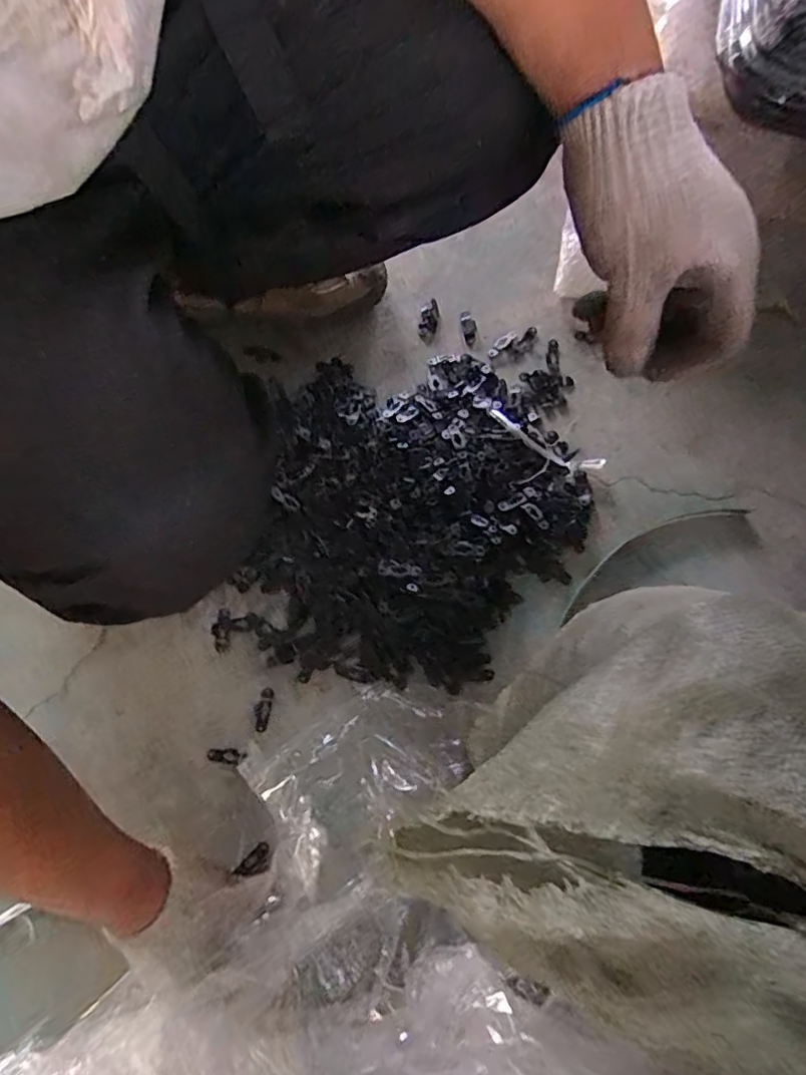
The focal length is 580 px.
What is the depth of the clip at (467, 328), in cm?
71.0
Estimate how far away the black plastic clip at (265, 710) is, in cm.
60.0
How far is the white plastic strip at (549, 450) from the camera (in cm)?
66.3
